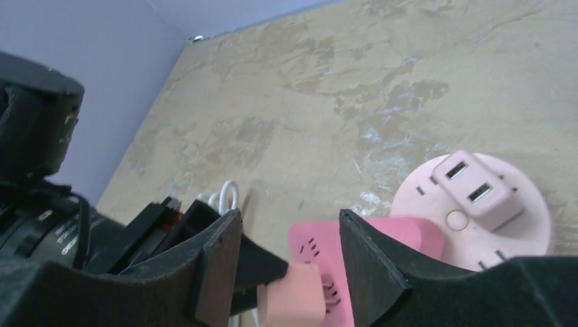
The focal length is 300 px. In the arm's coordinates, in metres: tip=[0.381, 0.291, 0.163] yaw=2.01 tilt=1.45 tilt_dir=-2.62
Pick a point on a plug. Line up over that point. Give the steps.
Plug: at (293, 302)
Where the gripper would land: (382, 282)
Offset right in the picture ≈ -0.042 m
Offset up in the picture ≈ -0.023 m
Picture right, in the arm's axes = (cos(yaw), sin(yaw)) = (cos(2.01), sin(2.01)) = (-0.425, 0.905)
Picture up, in the arm's axes = (-sin(yaw), cos(yaw)) = (-0.905, -0.425)
Move = offset right × picture right + offset up × picture up = -0.042 × (-0.425, 0.905) + (-0.023) × (-0.905, -0.425) = (0.039, -0.028) m
Goal = tip + move = (0.381, 0.291) + (0.039, -0.028) = (0.420, 0.263) m
Distance to move = √(0.039² + (-0.028)²) = 0.048 m
Lined up before the move (within 0.02 m)? 0.048 ≥ 0.02, so no
